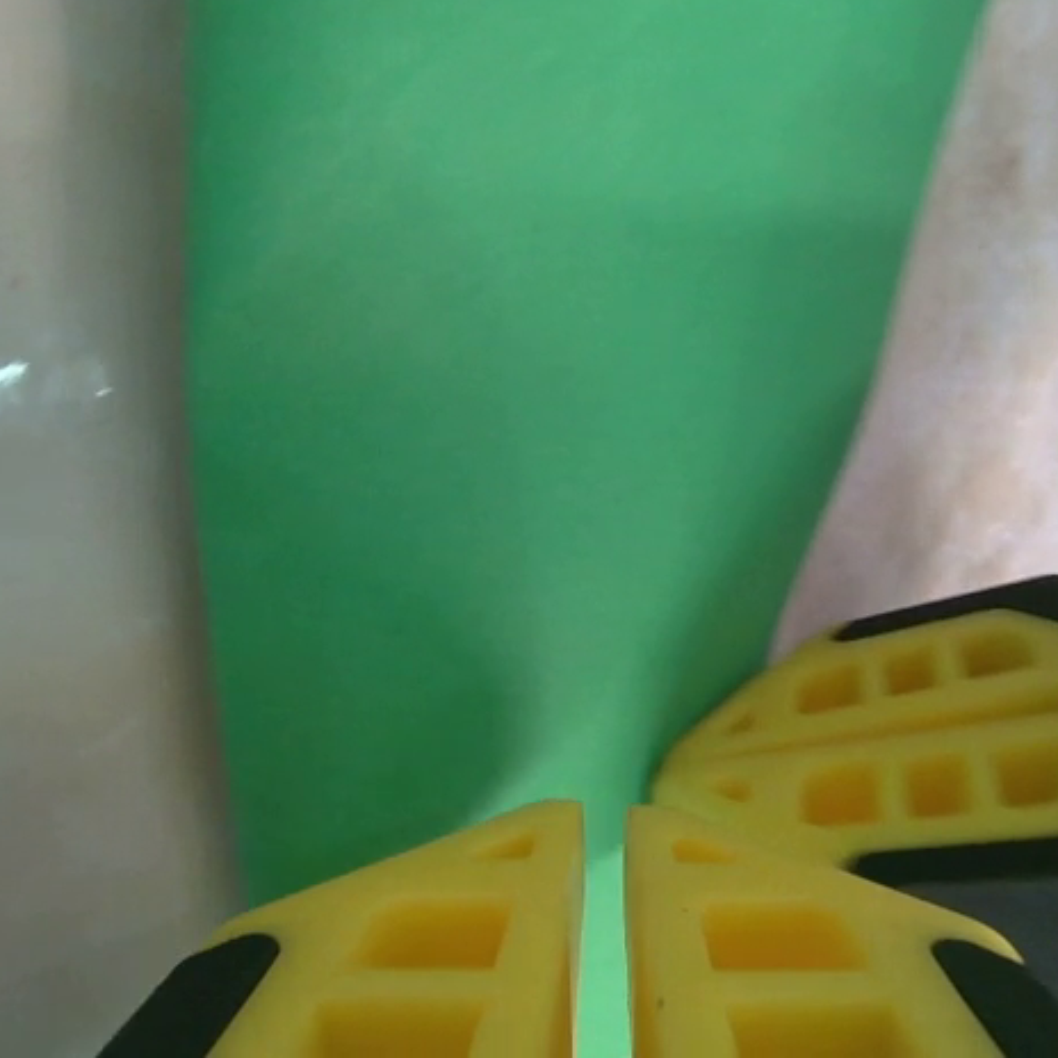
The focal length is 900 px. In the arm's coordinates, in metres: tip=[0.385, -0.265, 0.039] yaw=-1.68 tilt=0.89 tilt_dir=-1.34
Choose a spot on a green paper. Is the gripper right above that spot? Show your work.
Green paper: at (550, 235)
Going straight down, the gripper lands at: (490, 790)
Error right in the picture ≈ 0.009 m
Error up in the picture ≈ 0.063 m
Picture right, in the arm's axes = (cos(yaw), sin(yaw)) = (cos(-1.68), sin(-1.68)) = (-0.109, -0.994)
Picture up, in the arm's axes = (-sin(yaw), cos(yaw)) = (0.994, -0.109)
Move = error right * picture right + error up * picture up = 0.009 * (-0.109, -0.994) + 0.063 * (0.994, -0.109) = (0.062, -0.016) m
Target = tip + move = (0.385, -0.265) + (0.062, -0.016) = (0.447, -0.281) m
Length of the move = sqrt(0.062^2 + (-0.016)^2) = 0.064 m
Lined up (within 0.02 m)? 0.064 >= 0.02, so no
